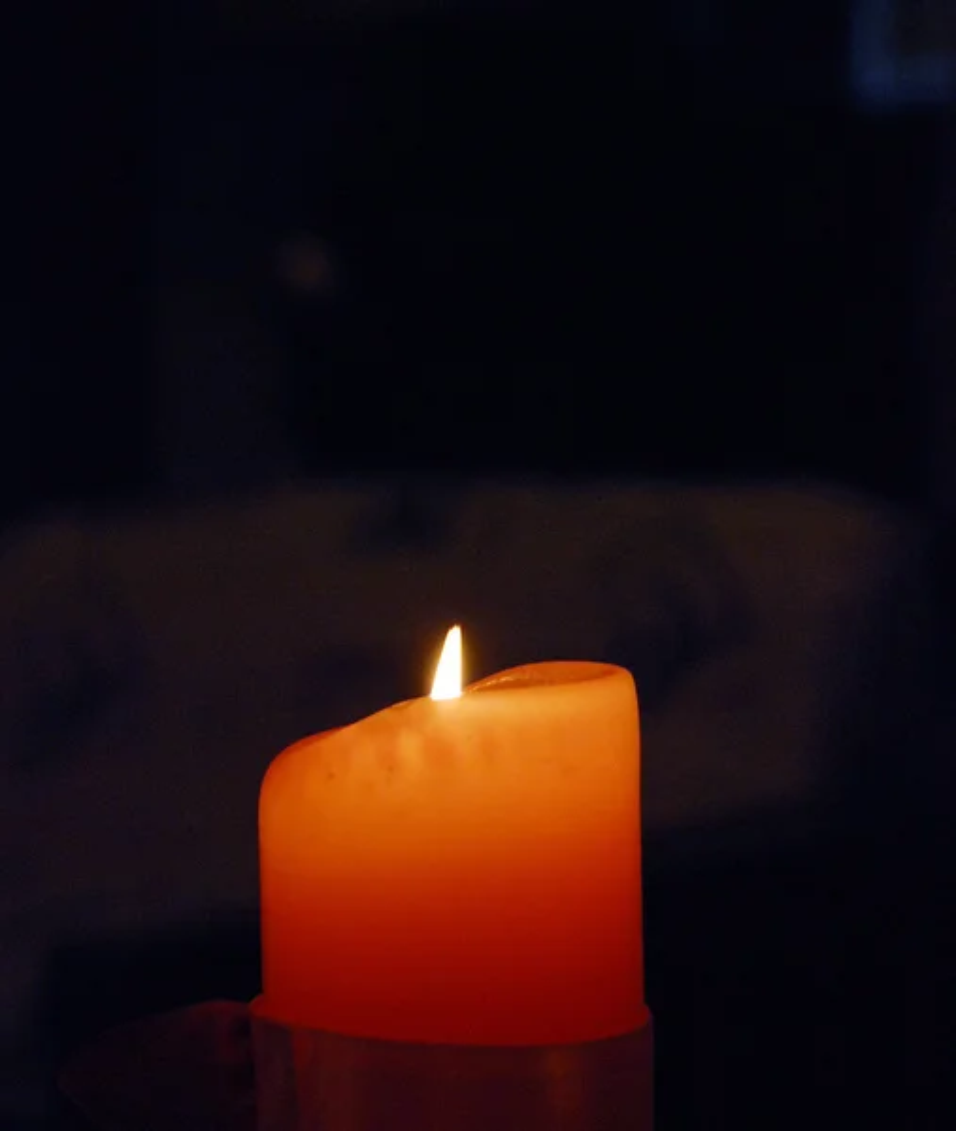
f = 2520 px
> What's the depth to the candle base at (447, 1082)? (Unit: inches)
approximately 17.8 inches
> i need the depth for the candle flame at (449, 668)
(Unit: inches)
approximately 19.3 inches
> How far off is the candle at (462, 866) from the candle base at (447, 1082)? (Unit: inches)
approximately 1.5 inches
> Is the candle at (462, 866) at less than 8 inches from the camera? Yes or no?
no
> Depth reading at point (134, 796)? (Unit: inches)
approximately 24.9 inches
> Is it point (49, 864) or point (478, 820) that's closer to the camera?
point (478, 820)
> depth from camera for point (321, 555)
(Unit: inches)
approximately 25.2 inches
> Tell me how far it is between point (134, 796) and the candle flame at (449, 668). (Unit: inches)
approximately 6.6 inches
